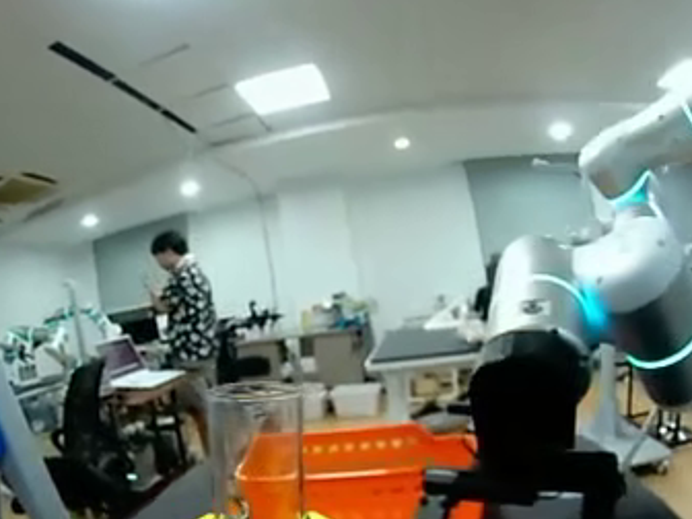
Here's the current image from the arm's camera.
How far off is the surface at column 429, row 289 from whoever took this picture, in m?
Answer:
5.273 m
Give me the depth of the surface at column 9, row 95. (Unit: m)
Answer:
1.987 m
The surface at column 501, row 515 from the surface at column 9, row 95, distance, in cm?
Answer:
301.8 cm
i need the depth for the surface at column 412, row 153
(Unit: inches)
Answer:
194.3 in
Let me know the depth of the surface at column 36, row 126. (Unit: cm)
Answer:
247.2 cm
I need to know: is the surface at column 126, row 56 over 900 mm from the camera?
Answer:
yep
